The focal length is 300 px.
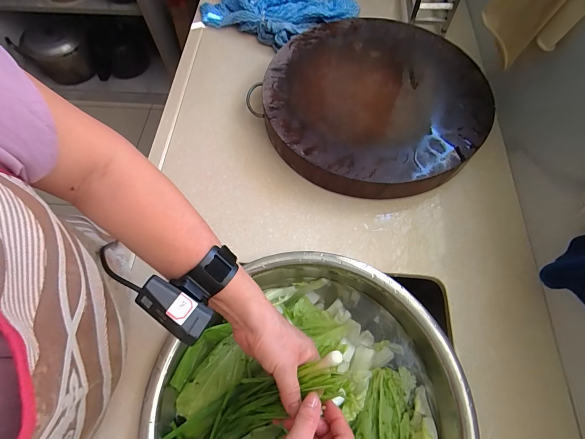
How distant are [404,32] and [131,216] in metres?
0.563

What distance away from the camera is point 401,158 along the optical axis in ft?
1.446

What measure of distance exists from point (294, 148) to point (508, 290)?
35.4cm

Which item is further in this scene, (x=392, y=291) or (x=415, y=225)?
(x=415, y=225)

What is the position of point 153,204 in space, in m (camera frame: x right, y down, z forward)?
(-0.127, -0.014, 0.274)

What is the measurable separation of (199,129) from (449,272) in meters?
0.454

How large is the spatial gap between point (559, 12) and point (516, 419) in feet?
1.673

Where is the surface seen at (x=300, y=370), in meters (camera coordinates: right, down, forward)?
(0.009, 0.164, 0.327)

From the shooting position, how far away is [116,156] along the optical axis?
261 millimetres

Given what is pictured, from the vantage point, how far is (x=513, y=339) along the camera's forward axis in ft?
1.246

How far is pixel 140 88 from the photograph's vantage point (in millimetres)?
1506

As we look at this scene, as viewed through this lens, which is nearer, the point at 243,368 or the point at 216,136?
the point at 243,368

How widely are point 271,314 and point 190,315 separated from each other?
8.2cm

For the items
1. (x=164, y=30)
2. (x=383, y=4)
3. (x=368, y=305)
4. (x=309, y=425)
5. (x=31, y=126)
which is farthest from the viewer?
(x=164, y=30)

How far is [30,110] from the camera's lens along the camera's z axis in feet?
0.624

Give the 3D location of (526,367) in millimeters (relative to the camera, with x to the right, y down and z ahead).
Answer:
(285, 181, 366)

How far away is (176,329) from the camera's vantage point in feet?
0.897

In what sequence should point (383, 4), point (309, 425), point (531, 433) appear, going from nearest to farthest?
point (309, 425)
point (531, 433)
point (383, 4)

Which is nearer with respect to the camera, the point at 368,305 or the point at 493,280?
the point at 493,280

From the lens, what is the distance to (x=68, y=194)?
0.254 meters

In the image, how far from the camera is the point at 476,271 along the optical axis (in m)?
0.416

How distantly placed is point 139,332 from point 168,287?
150mm

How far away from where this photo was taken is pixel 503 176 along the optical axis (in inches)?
18.99
